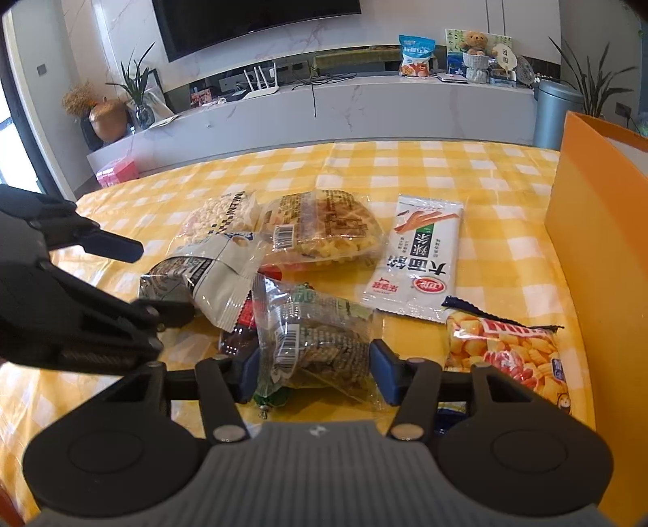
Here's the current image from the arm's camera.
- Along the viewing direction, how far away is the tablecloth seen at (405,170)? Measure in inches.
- 13.3 inches
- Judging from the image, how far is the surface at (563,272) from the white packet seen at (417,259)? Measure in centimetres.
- 13.1 centimetres
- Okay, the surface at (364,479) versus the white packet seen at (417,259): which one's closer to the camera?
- The surface at (364,479)
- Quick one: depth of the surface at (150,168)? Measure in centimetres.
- 190.6 centimetres
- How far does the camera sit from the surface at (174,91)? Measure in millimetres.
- 1709 millimetres
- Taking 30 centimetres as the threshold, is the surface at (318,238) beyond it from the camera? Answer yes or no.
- No
